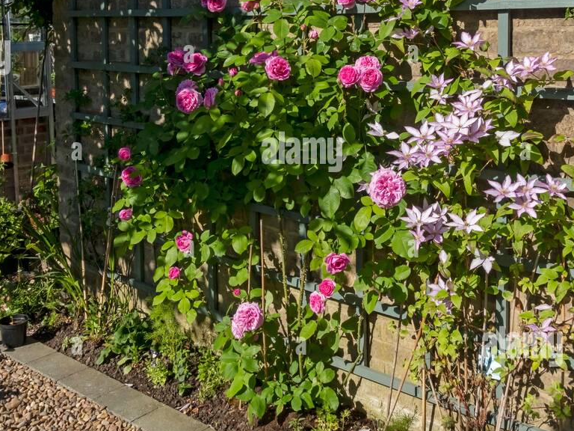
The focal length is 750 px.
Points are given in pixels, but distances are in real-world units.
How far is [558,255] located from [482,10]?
121cm

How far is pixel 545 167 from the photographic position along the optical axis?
3.46 meters

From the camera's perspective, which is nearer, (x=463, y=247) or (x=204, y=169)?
(x=463, y=247)

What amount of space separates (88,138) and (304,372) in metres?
2.81

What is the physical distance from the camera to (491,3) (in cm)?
349

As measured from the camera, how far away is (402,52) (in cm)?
386

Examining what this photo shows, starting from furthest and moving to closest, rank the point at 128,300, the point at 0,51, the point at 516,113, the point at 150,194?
the point at 0,51 → the point at 128,300 → the point at 150,194 → the point at 516,113

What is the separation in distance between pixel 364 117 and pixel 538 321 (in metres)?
1.35

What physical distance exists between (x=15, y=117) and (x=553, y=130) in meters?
7.70

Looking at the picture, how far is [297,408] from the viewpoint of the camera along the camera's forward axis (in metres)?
4.27

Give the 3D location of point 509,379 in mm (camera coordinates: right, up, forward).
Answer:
(1053, -775, 3555)

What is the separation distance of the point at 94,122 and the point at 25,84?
5104 millimetres

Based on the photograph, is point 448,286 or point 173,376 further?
point 173,376

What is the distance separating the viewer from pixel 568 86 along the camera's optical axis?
3.33 meters

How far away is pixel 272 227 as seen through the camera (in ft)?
15.4

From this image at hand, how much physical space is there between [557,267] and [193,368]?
2.67 meters

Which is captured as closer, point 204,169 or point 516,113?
point 516,113

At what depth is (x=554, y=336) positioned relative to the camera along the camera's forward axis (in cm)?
351

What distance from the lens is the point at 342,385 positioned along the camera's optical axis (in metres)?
4.45

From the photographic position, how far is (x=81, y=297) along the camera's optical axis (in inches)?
238

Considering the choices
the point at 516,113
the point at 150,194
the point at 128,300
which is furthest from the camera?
the point at 128,300

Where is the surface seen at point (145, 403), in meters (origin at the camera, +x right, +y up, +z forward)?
(-0.90, -1.19, 4.81)

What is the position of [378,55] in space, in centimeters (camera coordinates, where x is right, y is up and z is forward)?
(48, 83, 387)
